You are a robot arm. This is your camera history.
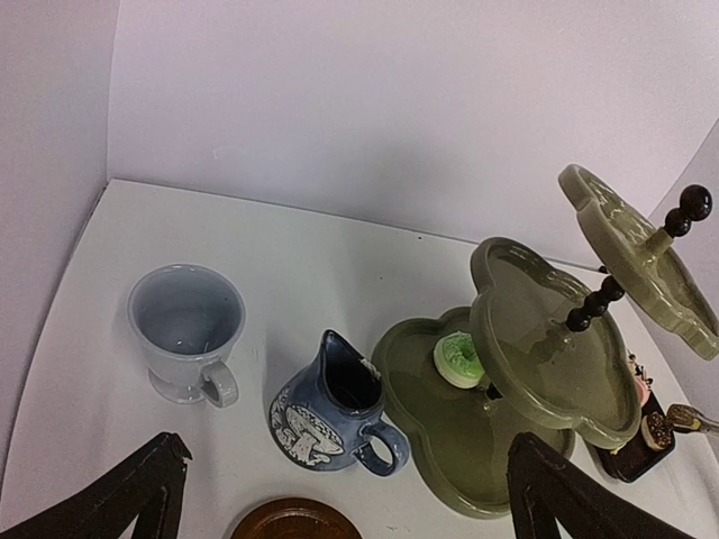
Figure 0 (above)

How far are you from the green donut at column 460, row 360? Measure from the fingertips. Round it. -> 34 centimetres
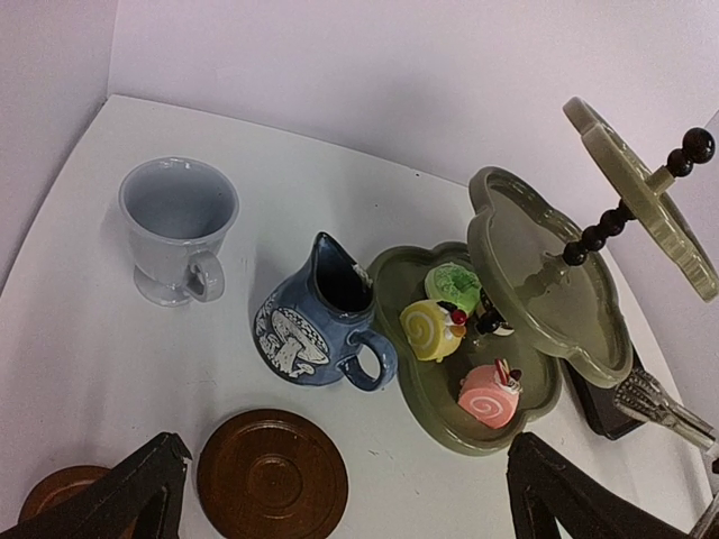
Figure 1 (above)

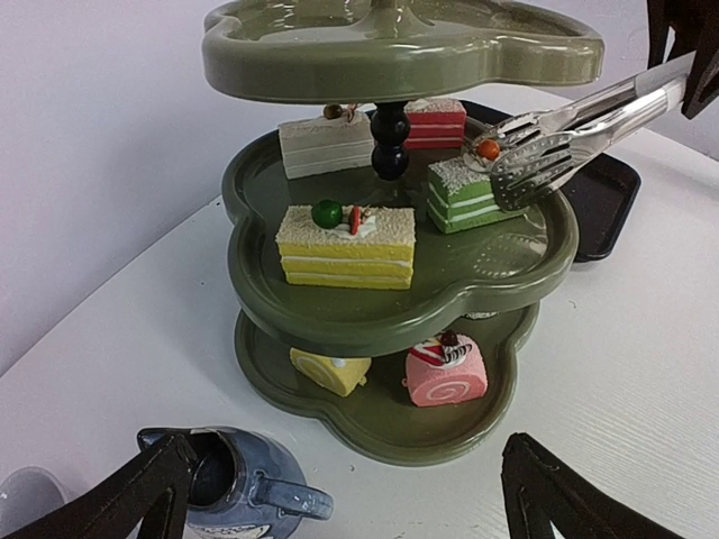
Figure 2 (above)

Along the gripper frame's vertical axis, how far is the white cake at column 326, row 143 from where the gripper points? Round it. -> up: 5 centimetres
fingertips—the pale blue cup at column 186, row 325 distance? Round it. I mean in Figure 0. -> 25 centimetres
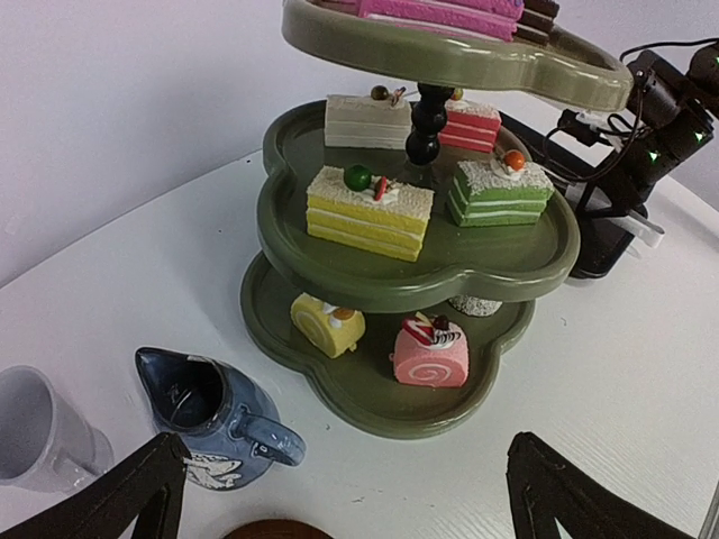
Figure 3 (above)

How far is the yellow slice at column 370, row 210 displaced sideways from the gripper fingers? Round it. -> right: 1 centimetre
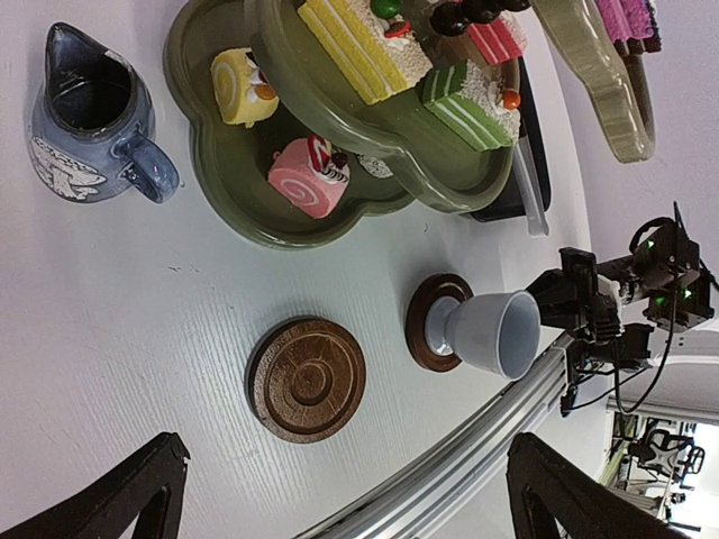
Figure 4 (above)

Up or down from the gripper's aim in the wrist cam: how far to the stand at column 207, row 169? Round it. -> up: 4 centimetres
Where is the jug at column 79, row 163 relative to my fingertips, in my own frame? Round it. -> left: 15 centimetres, then up: 7 centimetres, then forward: 11 centimetres
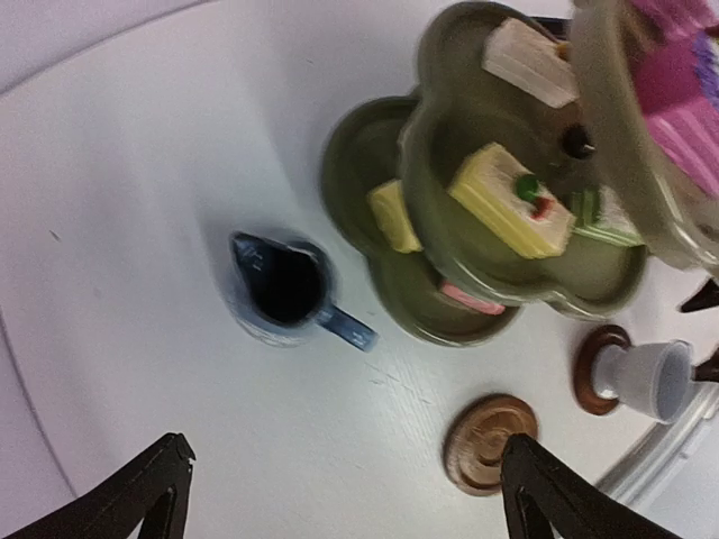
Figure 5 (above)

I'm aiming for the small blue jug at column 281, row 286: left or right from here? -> left
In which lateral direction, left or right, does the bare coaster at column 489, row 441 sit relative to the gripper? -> right
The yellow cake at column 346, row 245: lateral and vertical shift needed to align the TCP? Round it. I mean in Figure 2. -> left: 0 centimetres, then up: 2 centimetres
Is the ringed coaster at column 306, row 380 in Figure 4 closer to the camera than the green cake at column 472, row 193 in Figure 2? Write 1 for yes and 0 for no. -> 0
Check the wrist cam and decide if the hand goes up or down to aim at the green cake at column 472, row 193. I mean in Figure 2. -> up
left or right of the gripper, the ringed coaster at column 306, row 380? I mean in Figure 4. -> left
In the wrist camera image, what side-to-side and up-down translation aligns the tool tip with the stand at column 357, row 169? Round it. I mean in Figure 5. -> right: 1 centimetre, then up: 2 centimetres
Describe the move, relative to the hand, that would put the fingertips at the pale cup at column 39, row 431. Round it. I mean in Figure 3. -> left: 24 centimetres, then down: 12 centimetres, then forward: 7 centimetres
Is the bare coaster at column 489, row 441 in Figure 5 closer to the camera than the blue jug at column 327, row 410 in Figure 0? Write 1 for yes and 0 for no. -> 0
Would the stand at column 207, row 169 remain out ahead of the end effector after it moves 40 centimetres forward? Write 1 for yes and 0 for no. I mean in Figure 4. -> 0
